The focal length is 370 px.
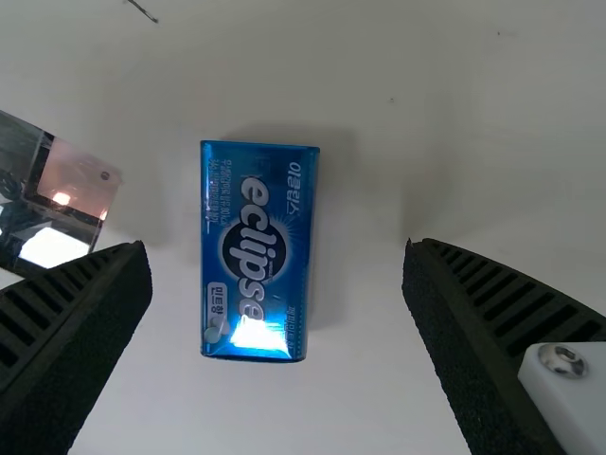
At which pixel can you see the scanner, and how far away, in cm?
(71, 190), 14.0 cm

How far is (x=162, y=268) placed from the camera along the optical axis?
147 millimetres

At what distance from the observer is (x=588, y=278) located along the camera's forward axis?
0.486 feet

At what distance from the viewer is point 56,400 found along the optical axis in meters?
0.067

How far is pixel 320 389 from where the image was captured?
0.159 meters

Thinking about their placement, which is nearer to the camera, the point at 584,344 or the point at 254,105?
the point at 584,344

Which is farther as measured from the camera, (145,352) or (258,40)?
(145,352)

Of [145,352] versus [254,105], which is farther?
[145,352]

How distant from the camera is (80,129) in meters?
0.135

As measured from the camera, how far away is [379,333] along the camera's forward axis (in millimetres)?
153

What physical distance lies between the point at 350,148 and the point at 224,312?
0.073 metres

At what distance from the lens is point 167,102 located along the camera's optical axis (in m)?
0.133

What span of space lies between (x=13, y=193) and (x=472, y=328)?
16.2 cm

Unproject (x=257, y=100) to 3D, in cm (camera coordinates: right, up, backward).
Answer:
(-1.7, 4.5, -13.3)

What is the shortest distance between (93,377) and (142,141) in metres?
0.086

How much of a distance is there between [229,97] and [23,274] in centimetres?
10.9

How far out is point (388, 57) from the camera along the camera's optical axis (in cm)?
13.0

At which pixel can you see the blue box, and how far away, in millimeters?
[257,283], 123 millimeters

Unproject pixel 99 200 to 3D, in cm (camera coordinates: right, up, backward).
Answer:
(-7.8, 1.0, -14.1)
